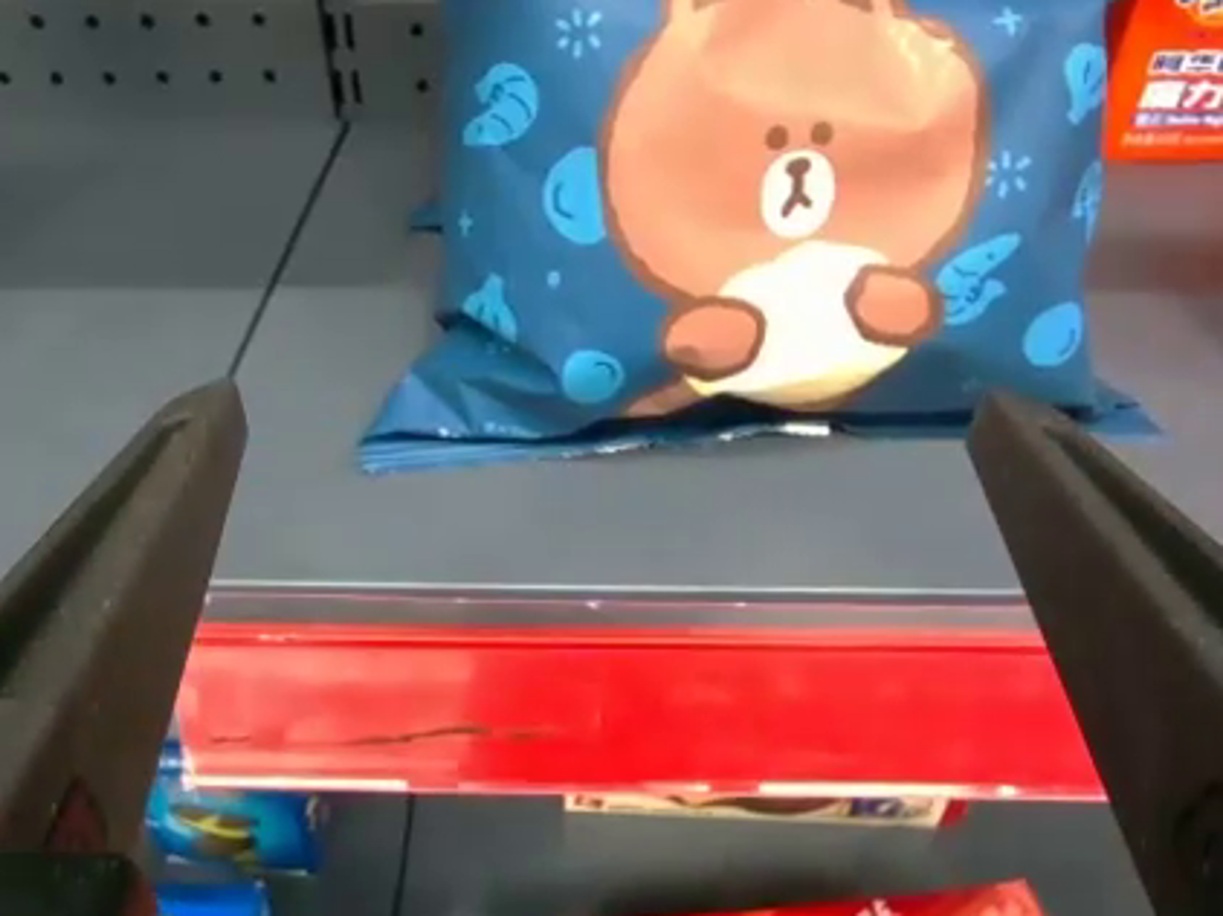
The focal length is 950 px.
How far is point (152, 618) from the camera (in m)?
0.093
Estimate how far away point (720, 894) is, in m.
0.527
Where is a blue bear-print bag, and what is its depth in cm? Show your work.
Position in the image: (786, 184)
Edges: (441, 195), (1099, 195)
Apparent span = 1099 - 441 = 658 px
True span ≈ 14.7 cm
Distance = focal length × true span / apparent span = 950 × 14.7 / 658 = 21.2 cm
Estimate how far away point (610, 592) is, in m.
0.201
